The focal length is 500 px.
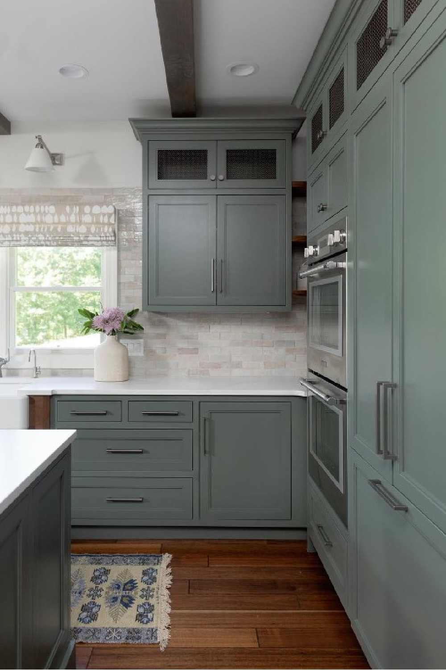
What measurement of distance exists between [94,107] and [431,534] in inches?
128

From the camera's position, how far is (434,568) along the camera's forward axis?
1.31 metres

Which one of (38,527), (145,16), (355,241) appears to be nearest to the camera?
(38,527)

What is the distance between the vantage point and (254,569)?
106 inches

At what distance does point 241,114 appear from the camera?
3.49 m

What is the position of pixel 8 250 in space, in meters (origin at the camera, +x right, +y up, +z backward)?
(-1.59, 0.63, -3.68)

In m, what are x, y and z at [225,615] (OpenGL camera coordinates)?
(0.01, -1.29, -2.28)

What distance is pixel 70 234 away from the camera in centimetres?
356

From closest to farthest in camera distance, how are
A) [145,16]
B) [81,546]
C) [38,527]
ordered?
[38,527], [145,16], [81,546]

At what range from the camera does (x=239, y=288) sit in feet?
10.9

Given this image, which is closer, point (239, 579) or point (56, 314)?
point (239, 579)

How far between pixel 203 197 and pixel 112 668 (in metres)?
2.64

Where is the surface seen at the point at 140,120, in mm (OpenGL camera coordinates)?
(-541, 1402, -3238)

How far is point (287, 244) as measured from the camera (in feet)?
10.8

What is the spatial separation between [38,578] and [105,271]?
250 cm

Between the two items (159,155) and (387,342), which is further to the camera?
(159,155)

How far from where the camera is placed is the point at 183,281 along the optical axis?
11.0 feet

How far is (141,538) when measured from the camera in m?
3.07

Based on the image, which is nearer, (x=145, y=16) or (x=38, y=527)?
(x=38, y=527)

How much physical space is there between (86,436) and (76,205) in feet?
5.49

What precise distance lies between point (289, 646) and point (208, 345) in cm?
203

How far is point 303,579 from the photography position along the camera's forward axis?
260cm

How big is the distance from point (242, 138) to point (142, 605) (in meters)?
2.80
